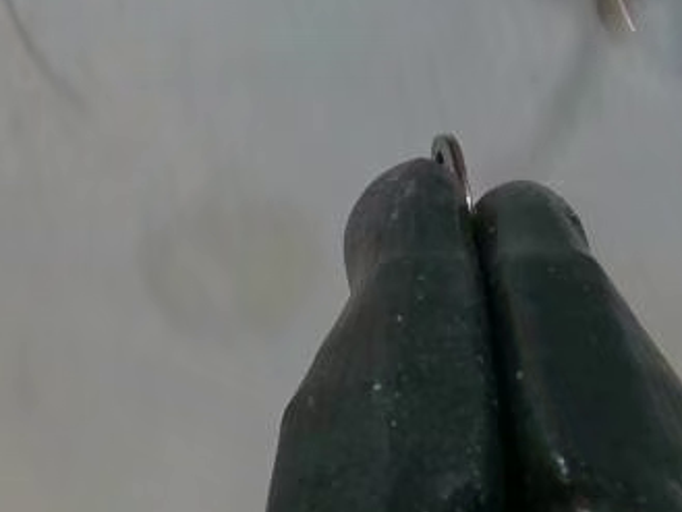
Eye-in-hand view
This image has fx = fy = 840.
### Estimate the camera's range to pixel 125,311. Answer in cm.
27.8

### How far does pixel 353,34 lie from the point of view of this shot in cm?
19.3

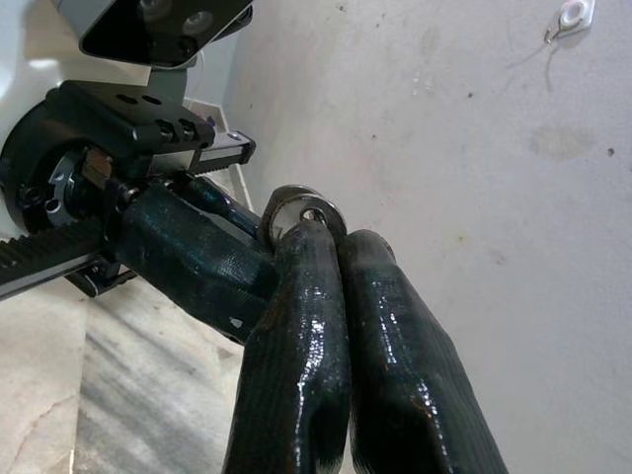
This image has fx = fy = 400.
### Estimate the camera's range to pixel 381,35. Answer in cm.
87.0

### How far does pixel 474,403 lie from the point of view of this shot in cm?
6.0

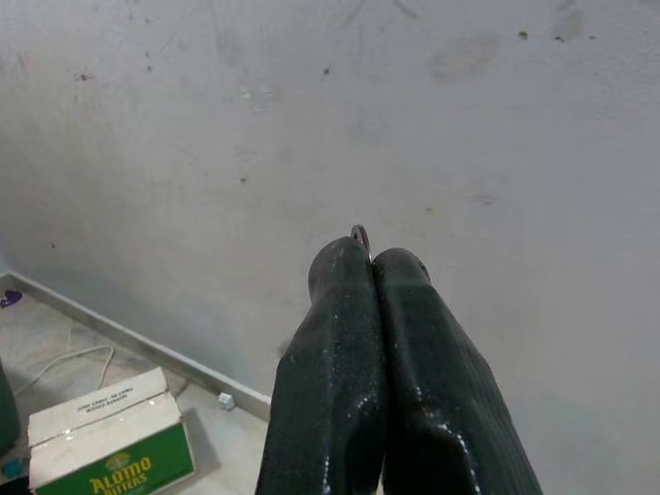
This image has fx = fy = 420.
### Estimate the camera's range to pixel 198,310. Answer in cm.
101.1

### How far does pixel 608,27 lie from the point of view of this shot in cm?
38.6

